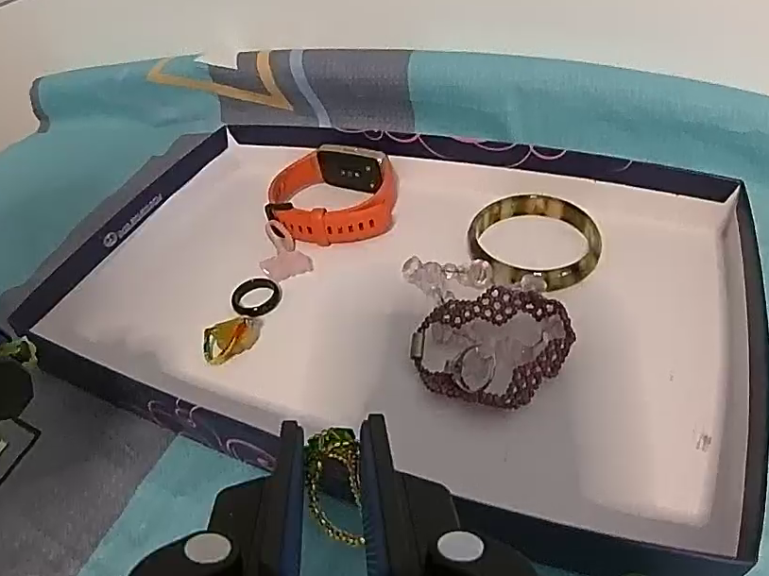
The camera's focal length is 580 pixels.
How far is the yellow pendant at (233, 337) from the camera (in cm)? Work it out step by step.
Actual size ≈ 2.7 cm
Edges: (203, 350), (260, 327)
Size in the image = sqrt((260 - 203)^2 + (350 - 327)^2) = 61 px
Depth = focal length * actual size / size in the image = 580 * 2.7 / 61 = 25.7 cm
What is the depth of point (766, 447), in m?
0.127
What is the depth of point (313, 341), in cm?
23.8
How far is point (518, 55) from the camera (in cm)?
32.5
